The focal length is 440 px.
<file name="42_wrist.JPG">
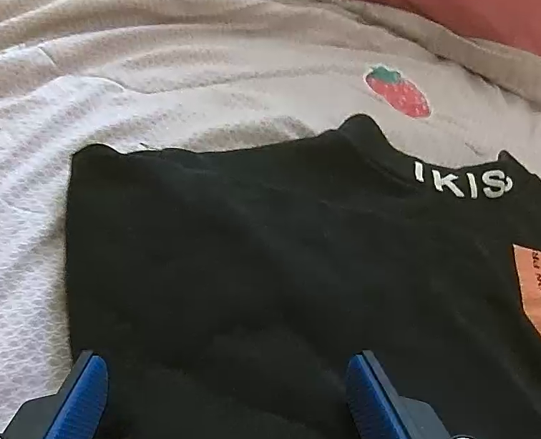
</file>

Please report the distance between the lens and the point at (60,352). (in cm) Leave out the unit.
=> 13.4
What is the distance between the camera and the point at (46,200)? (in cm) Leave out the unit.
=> 18.0
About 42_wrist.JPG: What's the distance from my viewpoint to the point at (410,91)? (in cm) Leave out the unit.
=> 35.7
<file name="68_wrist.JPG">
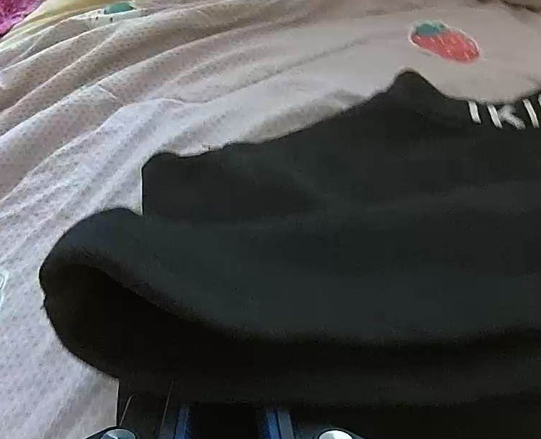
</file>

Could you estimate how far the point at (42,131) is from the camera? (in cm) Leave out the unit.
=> 27.2
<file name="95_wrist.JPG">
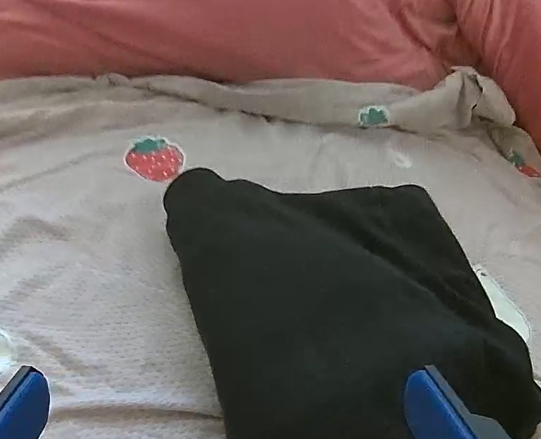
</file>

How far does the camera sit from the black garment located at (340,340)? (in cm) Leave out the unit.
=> 21.1
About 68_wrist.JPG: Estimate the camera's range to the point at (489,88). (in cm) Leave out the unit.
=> 27.5
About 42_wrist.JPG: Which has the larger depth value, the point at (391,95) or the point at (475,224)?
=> point at (391,95)
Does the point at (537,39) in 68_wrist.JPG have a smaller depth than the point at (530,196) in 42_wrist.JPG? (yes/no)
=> No
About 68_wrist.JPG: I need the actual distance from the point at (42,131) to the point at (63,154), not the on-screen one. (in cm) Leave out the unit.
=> 3.1
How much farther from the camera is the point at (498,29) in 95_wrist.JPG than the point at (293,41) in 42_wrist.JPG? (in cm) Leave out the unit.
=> 14.5
